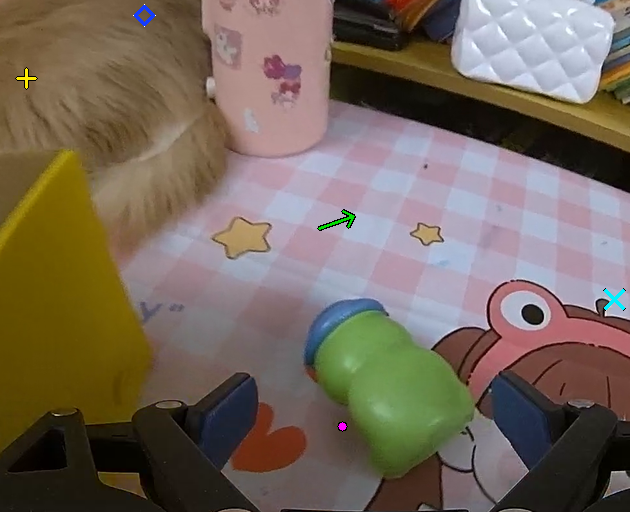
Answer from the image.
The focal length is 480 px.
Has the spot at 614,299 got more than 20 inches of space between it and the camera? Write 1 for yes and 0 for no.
0

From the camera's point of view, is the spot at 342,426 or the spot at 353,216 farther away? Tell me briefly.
The spot at 353,216 is deeper.

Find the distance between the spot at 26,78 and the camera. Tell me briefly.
It's roughly 10.8 inches from the lens.

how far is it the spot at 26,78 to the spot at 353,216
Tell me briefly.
About 9.8 inches.

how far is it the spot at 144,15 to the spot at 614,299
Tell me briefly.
Somewhere around 14.9 inches.

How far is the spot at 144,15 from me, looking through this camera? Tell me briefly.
The depth is 12.4 inches.

